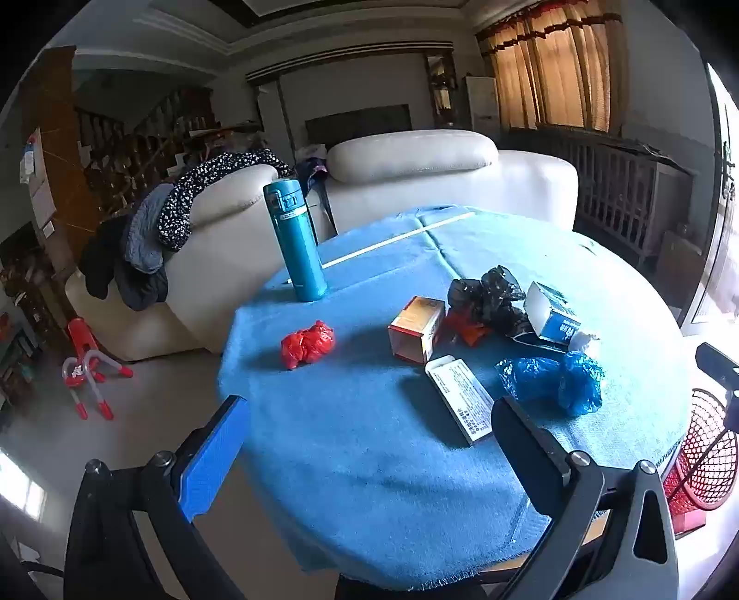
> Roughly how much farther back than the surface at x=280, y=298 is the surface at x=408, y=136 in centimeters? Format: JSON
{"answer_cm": 16.2}
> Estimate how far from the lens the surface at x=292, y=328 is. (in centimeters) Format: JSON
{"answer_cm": 46.7}
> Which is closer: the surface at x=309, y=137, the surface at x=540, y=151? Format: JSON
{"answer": "surface at x=540, y=151"}
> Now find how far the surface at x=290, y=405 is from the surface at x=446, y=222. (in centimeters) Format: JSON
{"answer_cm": 63.5}
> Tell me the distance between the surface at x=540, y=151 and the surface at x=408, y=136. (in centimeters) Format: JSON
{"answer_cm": 249.5}
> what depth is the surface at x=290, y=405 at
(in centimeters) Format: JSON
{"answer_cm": 33.9}
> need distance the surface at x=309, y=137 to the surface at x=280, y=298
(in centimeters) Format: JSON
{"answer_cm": 445.1}
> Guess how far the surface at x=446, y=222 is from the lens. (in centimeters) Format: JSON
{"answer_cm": 74.2}
